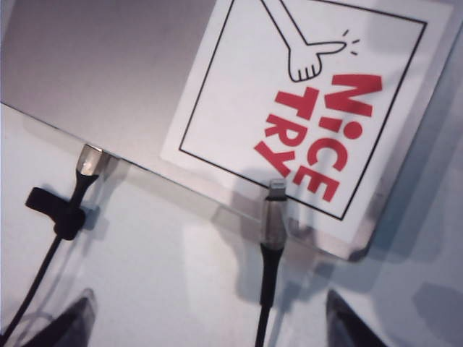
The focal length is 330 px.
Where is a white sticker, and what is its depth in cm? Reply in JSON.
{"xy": [312, 100], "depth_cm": 12.8}
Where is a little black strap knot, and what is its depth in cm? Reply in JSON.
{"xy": [61, 210], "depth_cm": 19.2}
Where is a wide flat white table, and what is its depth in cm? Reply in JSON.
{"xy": [173, 289], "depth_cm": 16.6}
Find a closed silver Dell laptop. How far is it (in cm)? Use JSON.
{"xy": [101, 71], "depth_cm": 16.7}
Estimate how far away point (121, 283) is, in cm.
17.8
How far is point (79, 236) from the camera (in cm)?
19.1
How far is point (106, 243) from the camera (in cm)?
18.4
